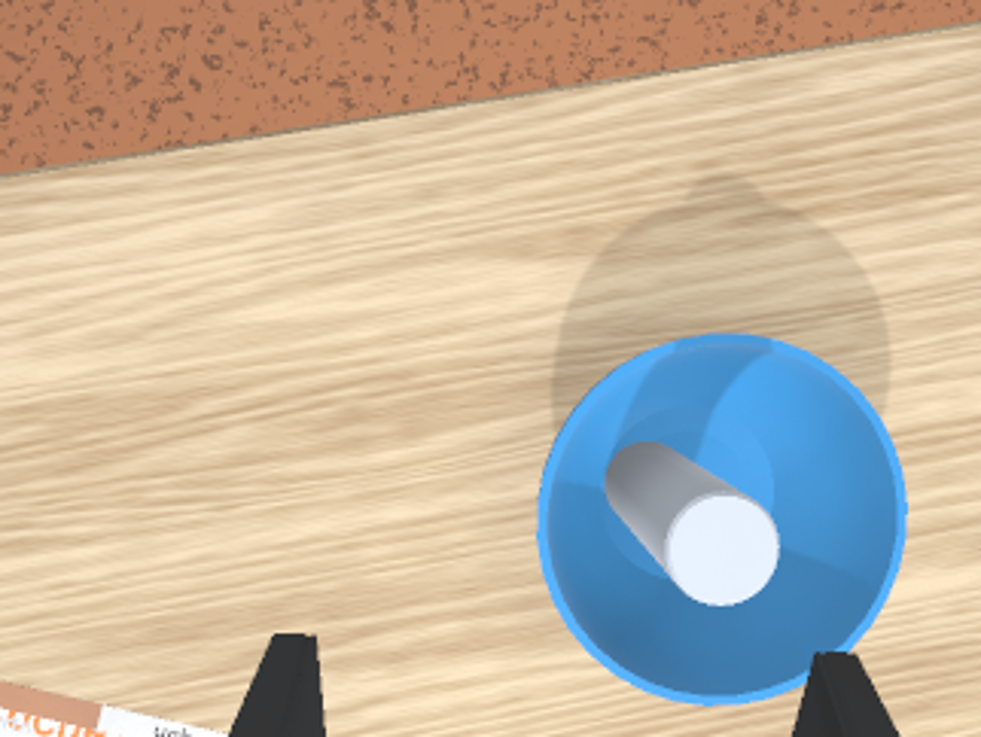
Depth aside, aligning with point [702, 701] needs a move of 0.048 meters to the right and 0.118 meters down.
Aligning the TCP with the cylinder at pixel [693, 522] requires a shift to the right.
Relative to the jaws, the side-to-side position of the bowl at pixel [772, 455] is 0.079 meters to the right.
